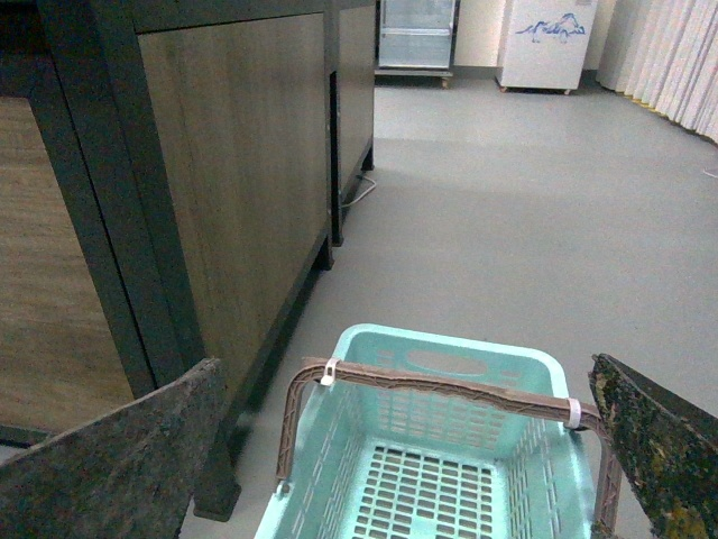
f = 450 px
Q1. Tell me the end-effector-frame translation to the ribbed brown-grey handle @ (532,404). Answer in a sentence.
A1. Relative to the gripper's fingertips, the ribbed brown-grey handle @ (532,404) is positioned 132 mm to the right, 203 mm down and 183 mm forward.

